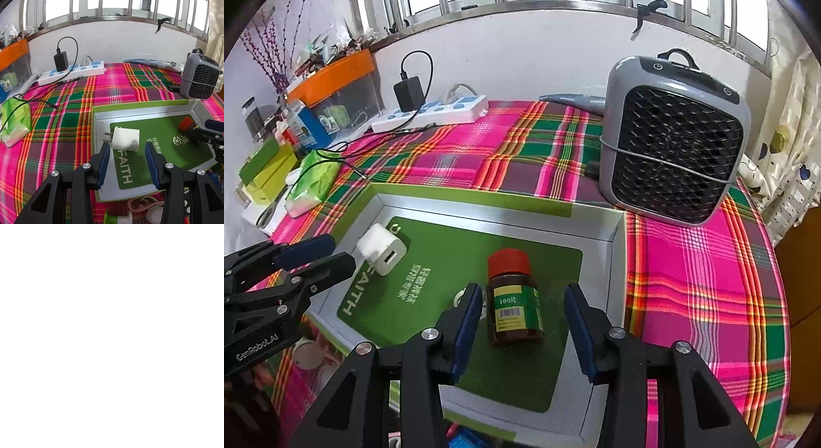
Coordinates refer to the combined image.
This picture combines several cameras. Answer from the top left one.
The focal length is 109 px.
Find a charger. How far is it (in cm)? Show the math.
Pixel: (126, 139)
Edge pixels: (120, 150), (123, 127)
Span in pixels = √((123 − 120)² + (150 − 127)²) = 23 px
Physical span ≈ 3.4 cm
Distance = focal length × physical span / span in pixels = 109 × 3.4 / 23 = 16.1 cm
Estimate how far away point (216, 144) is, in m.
0.10
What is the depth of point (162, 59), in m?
0.55
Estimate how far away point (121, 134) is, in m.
0.16
